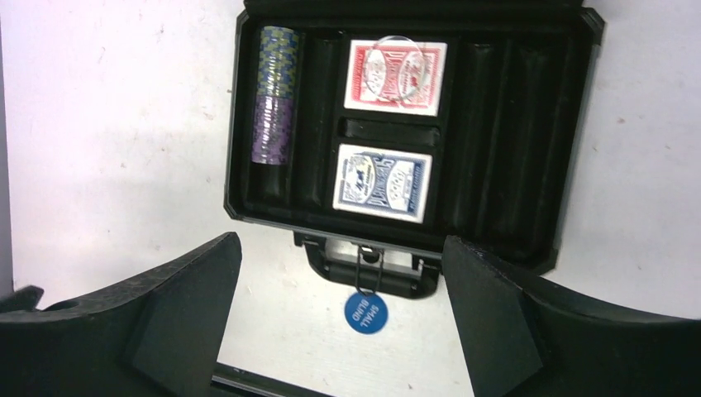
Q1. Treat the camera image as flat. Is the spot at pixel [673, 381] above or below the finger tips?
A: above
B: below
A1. B

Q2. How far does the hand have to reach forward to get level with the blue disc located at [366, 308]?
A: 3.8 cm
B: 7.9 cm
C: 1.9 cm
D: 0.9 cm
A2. B

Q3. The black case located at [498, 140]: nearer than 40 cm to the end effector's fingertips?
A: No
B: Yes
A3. B

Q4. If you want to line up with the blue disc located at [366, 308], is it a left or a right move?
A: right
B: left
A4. A

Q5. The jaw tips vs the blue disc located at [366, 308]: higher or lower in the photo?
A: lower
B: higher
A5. B

